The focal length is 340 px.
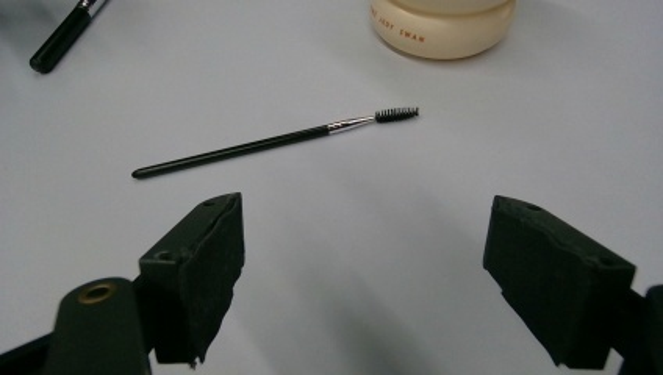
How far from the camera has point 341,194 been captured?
18.0 centimetres

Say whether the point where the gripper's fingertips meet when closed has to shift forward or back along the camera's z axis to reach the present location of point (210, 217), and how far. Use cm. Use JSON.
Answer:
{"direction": "back", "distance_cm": 3.1}

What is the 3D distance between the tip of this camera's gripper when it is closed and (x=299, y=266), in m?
0.06

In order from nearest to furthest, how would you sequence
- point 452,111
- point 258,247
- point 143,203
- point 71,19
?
point 258,247
point 143,203
point 452,111
point 71,19

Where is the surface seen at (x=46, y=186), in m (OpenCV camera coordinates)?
(-0.167, 0.000, 0.198)

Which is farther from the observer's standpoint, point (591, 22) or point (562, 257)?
point (591, 22)

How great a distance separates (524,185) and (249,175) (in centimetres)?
14.7

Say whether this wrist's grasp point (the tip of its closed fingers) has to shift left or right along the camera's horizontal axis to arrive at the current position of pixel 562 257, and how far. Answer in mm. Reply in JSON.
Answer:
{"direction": "right", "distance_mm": 39}

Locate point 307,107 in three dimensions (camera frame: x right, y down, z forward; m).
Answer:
(-0.015, -0.052, 0.221)

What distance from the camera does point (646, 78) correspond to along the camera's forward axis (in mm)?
214

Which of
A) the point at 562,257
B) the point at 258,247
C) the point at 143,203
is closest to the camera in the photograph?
the point at 562,257

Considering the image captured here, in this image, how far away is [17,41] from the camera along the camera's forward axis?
29.3 cm

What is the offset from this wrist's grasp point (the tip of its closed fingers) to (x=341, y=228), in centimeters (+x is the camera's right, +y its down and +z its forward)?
(-0.4, 1.4, 5.6)

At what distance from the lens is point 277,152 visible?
200 mm

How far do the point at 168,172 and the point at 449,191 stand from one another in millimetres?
158

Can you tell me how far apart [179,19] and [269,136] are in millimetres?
176

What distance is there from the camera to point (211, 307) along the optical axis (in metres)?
0.08

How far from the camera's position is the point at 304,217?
174 mm

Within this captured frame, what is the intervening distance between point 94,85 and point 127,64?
0.094ft

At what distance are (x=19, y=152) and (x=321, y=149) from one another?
0.638ft

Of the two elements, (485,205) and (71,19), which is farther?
(71,19)

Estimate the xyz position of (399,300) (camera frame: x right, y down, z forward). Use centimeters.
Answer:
(3.0, 4.9, 14.6)

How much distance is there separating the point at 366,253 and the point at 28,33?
0.36 meters

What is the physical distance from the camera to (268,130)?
0.21 metres

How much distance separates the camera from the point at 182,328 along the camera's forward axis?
0.218 ft

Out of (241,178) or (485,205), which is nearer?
(485,205)

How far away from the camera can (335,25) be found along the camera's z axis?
273 millimetres
